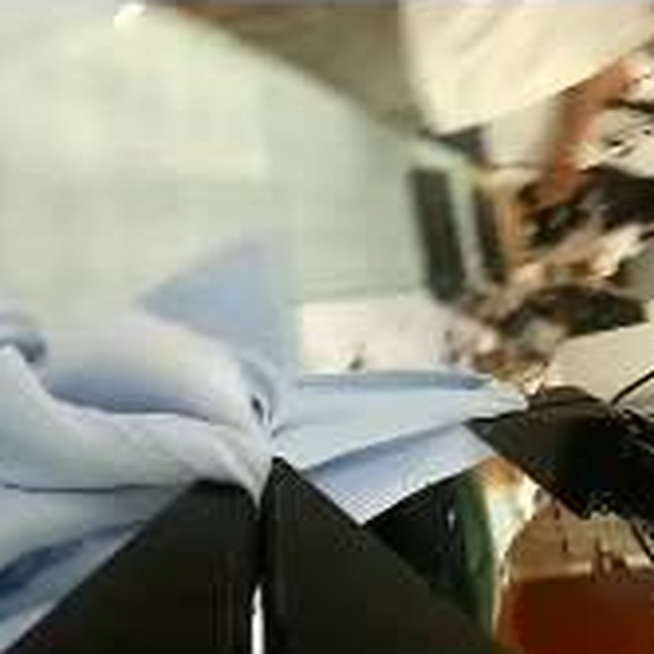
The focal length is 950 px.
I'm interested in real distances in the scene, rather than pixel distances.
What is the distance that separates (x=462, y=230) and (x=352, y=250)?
58.3 cm

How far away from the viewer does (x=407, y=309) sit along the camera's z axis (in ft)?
4.381

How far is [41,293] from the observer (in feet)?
1.942

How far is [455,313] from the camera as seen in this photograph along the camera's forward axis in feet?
5.146

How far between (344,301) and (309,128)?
0.672 feet

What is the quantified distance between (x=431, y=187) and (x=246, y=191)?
2.381 feet

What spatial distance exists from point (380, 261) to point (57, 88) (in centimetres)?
66.8

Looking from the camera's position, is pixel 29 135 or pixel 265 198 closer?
pixel 29 135

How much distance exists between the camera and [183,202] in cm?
78.4

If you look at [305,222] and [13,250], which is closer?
[13,250]

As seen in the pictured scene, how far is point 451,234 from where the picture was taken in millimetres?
1628

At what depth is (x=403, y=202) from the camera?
1413 mm

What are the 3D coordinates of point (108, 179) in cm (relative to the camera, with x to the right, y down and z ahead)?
(-15.9, -10.8, 68.3)

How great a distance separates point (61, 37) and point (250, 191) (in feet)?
0.942

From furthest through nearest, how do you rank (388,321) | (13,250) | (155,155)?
(388,321), (155,155), (13,250)

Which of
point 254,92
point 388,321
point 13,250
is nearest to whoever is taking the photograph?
point 13,250

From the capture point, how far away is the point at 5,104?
586 millimetres

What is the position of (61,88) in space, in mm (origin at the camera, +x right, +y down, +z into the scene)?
(-184, -165, 648)

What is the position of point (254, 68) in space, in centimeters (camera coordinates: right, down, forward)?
(-7.5, -26.7, 98.0)

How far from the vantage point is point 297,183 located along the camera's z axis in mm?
1034

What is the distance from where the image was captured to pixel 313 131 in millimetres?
1110

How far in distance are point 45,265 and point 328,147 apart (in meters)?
0.610

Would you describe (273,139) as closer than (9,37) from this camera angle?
No
